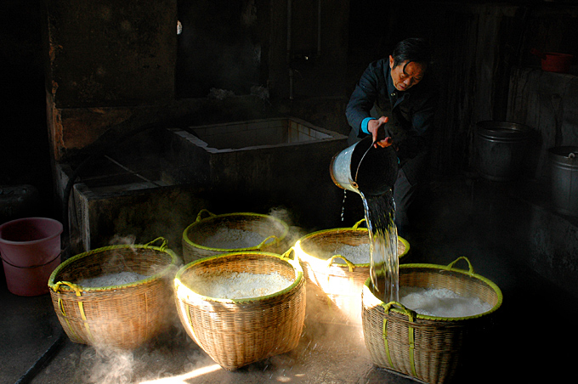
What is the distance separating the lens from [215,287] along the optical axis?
13.0 feet

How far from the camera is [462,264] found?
5531 millimetres

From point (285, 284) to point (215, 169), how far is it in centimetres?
152

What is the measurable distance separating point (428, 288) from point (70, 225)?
141 inches

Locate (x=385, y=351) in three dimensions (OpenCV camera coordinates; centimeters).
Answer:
(64, 105, 347)

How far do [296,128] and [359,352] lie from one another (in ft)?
10.7

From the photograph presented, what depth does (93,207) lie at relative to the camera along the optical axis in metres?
4.62

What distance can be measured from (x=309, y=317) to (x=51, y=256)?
2428mm

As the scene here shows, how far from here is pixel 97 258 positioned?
4336 mm

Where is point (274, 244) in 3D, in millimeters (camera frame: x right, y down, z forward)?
(-120, 446, 4477)

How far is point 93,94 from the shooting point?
5656 mm

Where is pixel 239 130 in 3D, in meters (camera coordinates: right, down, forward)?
(-0.59, -0.73, 6.25)

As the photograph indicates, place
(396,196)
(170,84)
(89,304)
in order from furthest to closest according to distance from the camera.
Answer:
(170,84), (396,196), (89,304)

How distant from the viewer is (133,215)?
4812 millimetres

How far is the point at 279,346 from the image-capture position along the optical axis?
373cm

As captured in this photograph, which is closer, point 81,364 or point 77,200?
point 81,364

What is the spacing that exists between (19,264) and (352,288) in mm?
2965

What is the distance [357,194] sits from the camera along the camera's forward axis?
20.7 feet

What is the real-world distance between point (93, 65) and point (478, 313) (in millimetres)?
4483

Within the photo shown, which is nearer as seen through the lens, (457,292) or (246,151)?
(457,292)

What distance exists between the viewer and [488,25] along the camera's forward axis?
692 cm

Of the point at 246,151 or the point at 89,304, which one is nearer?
the point at 89,304

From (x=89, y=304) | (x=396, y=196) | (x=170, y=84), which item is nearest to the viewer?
(x=89, y=304)
